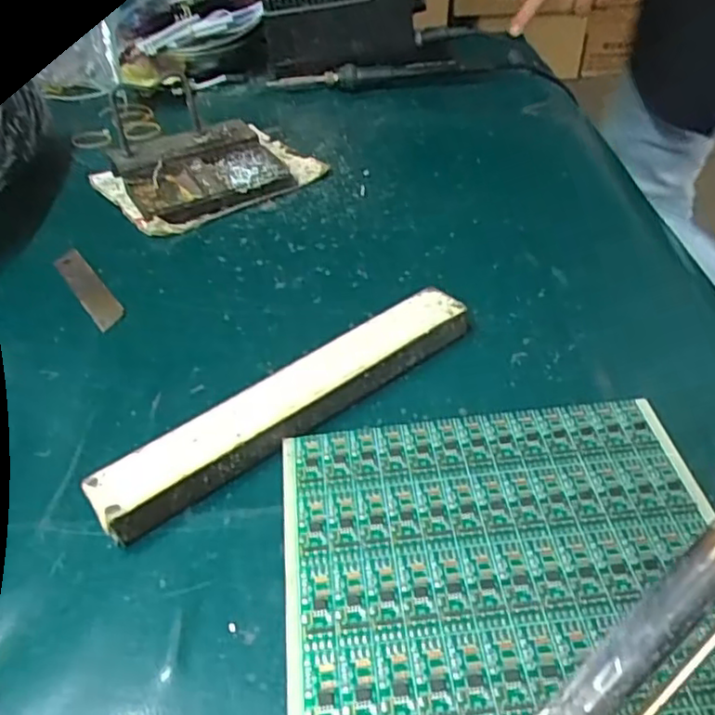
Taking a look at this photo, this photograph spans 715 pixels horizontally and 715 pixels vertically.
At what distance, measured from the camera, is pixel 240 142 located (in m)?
0.514

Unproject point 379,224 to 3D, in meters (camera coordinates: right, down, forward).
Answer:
(0.015, -0.091, 0.448)

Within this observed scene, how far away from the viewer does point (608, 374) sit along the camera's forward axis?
32.5cm

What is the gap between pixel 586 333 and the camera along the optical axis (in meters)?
0.347

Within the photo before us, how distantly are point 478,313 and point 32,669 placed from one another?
0.867 ft

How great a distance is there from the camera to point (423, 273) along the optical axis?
15.88 inches

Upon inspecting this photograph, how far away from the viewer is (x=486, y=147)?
0.528 metres

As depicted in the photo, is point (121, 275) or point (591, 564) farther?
point (121, 275)

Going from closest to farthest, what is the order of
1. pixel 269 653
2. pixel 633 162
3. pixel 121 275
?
1. pixel 269 653
2. pixel 121 275
3. pixel 633 162

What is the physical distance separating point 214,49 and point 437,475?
1.826ft

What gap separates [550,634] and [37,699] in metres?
0.173

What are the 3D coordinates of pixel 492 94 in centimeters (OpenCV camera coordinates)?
(12.2, -23.8, 59.6)

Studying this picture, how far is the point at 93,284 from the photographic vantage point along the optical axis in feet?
1.330

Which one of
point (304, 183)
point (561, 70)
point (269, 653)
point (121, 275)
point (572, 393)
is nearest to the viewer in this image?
point (269, 653)

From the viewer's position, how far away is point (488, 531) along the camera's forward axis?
25.5cm

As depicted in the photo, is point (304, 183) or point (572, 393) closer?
point (572, 393)

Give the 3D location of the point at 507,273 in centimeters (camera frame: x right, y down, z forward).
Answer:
(9.0, -5.0, 39.5)

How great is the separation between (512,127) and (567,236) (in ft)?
0.577

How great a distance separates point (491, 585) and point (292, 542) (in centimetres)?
7.7

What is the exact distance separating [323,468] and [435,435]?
2.02 inches

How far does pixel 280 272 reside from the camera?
0.411 metres

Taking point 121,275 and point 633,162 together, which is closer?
point 121,275

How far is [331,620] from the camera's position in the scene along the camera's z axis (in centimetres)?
23.2
